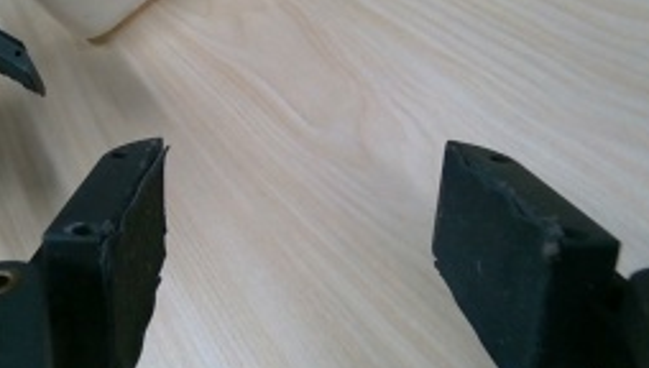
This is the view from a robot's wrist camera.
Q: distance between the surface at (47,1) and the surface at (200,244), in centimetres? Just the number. 17.3
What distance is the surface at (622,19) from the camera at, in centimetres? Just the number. 21.8
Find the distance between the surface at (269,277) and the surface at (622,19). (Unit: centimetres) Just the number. 16.3
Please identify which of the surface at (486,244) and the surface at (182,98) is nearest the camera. surface at (486,244)
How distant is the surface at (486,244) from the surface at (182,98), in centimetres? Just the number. 21.9
